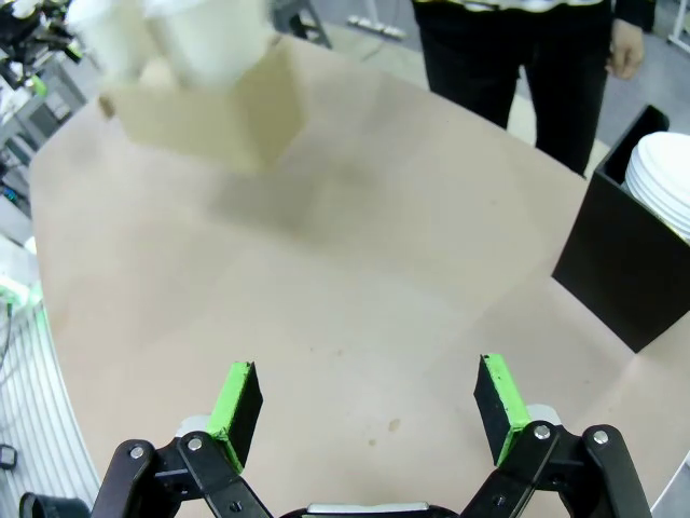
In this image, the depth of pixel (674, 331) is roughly 26.3 cm.
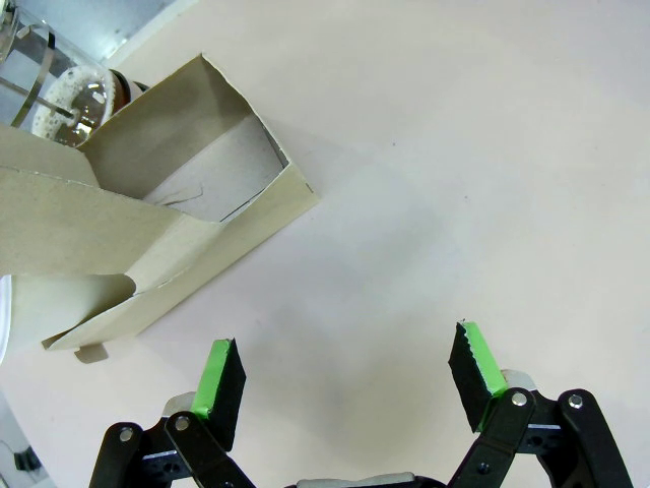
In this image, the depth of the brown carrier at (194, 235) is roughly 16.5 cm.
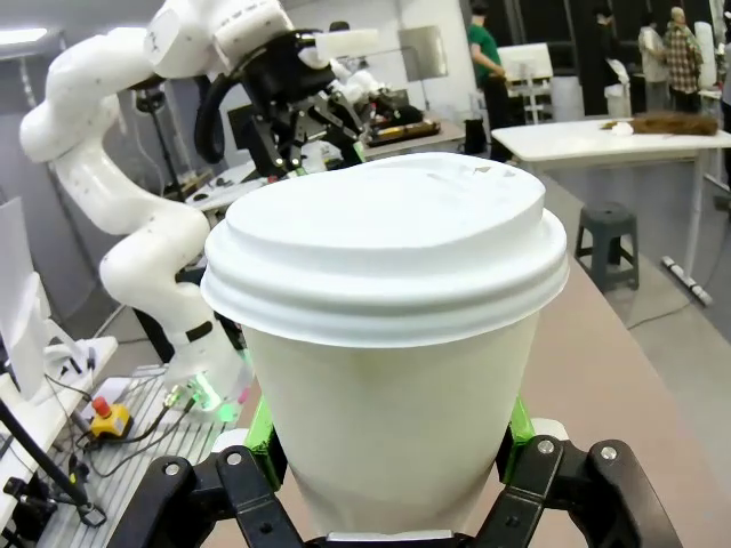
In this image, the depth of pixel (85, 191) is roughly 62.6 cm.
